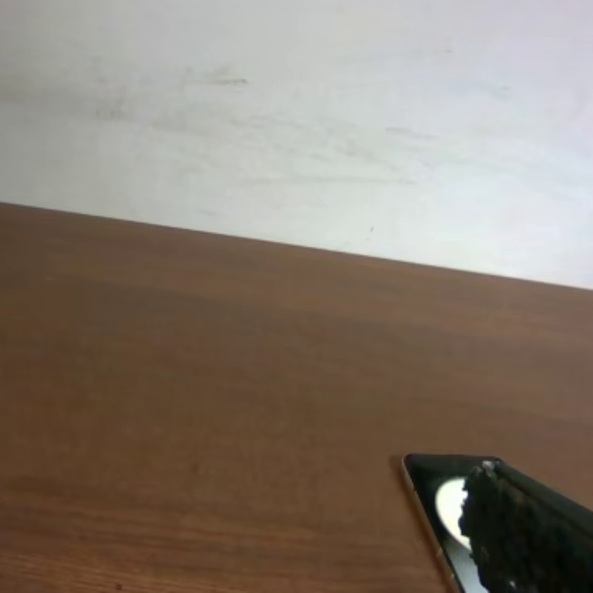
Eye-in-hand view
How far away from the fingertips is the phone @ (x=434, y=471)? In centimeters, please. Looks like 28.3 cm.
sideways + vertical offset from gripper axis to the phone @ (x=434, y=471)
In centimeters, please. It's 13.0 cm to the right and 17.4 cm down in the gripper's frame.
